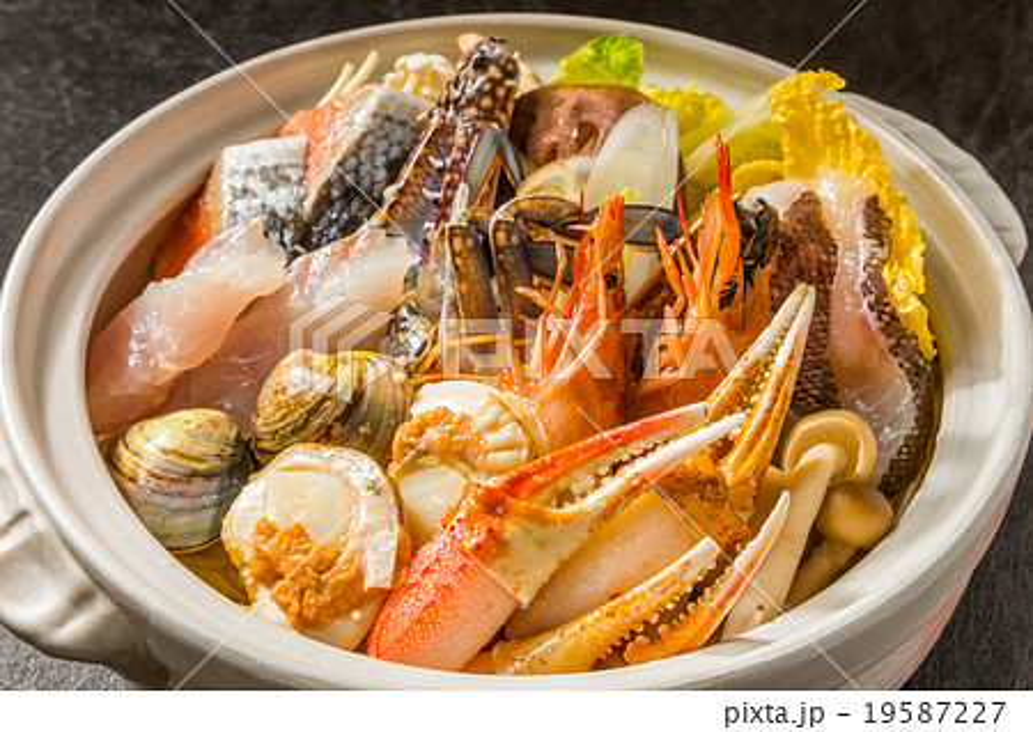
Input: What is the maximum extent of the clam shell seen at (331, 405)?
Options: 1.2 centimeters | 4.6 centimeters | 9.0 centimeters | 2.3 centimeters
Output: 4.6 centimeters
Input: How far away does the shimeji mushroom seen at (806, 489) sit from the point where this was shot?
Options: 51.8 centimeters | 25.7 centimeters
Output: 51.8 centimeters
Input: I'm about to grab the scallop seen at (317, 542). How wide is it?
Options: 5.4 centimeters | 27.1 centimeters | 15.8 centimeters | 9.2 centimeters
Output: 5.4 centimeters
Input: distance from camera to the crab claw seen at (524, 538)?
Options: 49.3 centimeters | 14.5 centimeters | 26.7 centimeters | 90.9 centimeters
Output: 49.3 centimeters
